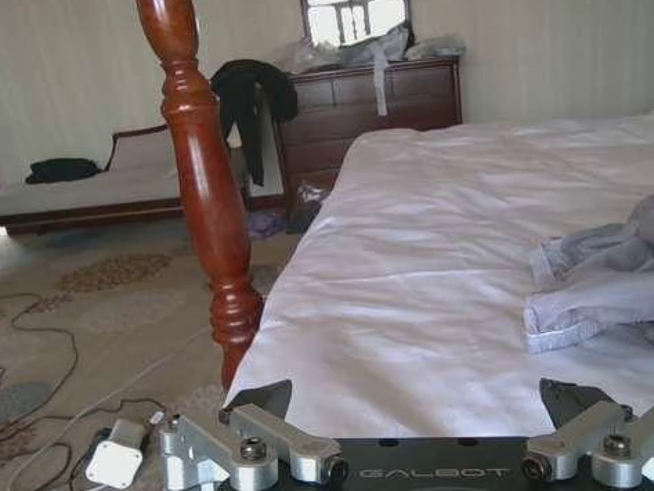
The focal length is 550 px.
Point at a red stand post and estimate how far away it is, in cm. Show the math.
Position in the image: (199, 150)
Edges: (175, 155), (224, 144)
Apparent span = √((224 − 175)² + (155 − 144)²) = 50 px
Physical span ≈ 7.6 cm
Distance from the camera = focal length × physical span ÷ apparent span = 550 × 7.6 ÷ 50 = 83.6 cm
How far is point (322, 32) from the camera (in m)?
3.58
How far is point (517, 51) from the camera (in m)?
3.68
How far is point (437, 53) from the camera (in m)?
3.23
